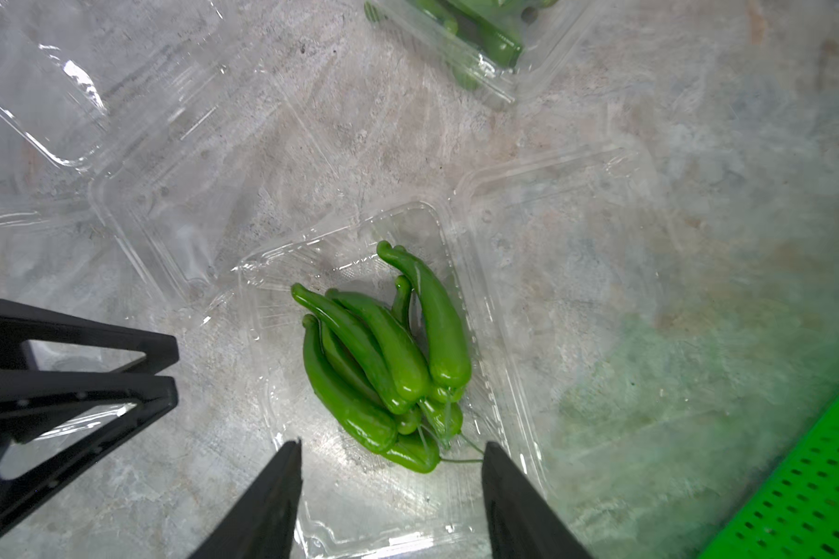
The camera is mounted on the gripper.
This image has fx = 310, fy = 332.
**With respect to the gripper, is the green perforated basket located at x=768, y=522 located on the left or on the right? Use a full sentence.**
To grasp the green perforated basket, the jaws have to slide right.

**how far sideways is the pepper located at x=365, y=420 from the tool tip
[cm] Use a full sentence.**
Centering the tool tip on the pepper located at x=365, y=420 calls for a sideways translation of 2.2 centimeters left.

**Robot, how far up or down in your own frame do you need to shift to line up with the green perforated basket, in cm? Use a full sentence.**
According to the wrist camera, the green perforated basket sits relative to the claw's center line at 10.1 centimeters down.

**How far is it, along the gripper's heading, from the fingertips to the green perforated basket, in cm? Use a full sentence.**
The forward distance from the fingertips along the tool axis to the green perforated basket is 3.8 centimeters.

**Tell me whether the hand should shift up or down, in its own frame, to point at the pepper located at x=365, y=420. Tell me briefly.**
Go down.

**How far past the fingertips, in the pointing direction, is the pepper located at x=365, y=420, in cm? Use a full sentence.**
Ignoring sideways offset, the pepper located at x=365, y=420 is ahead of the fingertips along the approach axis by 7.0 centimeters.

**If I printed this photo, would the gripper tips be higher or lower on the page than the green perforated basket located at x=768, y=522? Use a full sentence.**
The gripper tips are higher in the photo.

